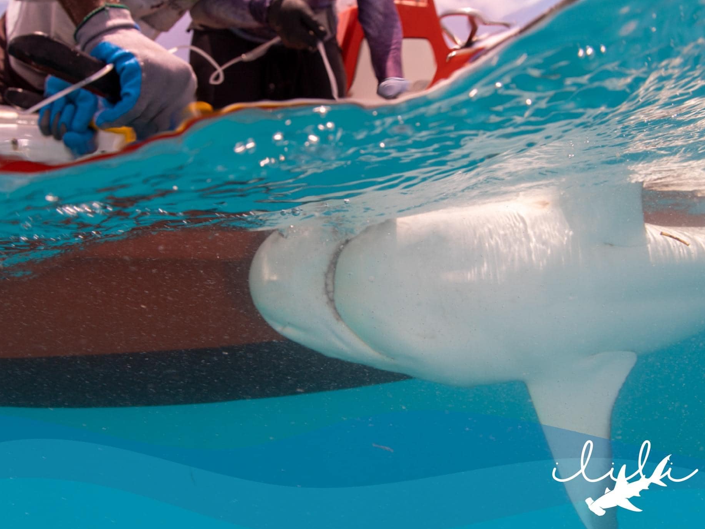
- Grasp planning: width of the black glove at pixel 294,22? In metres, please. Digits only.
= 0.09
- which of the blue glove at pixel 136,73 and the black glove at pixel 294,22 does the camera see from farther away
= black glove
